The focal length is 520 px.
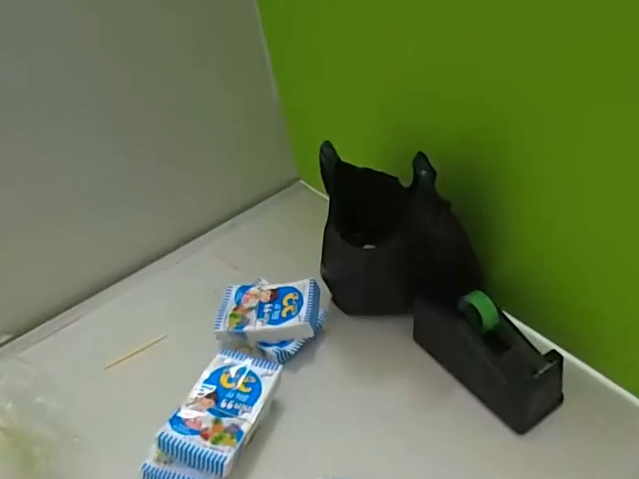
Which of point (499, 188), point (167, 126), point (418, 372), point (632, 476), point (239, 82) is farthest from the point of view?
point (499, 188)

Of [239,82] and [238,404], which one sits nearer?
[238,404]

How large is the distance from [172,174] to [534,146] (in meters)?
0.54

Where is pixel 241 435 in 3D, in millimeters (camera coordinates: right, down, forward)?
(-67, 169, 448)

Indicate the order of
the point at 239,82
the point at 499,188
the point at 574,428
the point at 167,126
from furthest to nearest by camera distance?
the point at 499,188, the point at 239,82, the point at 167,126, the point at 574,428

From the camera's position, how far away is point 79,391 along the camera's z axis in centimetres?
53.8

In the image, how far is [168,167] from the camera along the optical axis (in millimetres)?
675

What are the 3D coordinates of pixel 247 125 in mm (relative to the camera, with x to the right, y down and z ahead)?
(-103, -165, 749)

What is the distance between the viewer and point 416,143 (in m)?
0.83

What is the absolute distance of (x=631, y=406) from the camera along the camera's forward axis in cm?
45.0

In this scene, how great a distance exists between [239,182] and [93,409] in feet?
1.17

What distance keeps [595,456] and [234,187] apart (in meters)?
0.55

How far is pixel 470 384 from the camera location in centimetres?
48.8

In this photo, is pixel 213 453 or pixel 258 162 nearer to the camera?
pixel 213 453

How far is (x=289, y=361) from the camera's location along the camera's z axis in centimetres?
56.2

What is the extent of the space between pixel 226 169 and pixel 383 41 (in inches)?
12.47

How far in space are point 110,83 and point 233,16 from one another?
0.20 metres

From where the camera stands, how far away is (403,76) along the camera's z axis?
80.8 cm

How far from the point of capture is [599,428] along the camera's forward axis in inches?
17.58

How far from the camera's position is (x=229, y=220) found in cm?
77.1

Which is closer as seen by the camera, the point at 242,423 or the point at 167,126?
the point at 242,423

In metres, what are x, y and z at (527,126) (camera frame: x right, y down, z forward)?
(0.323, -0.177, 0.783)

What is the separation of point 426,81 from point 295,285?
16.51 inches
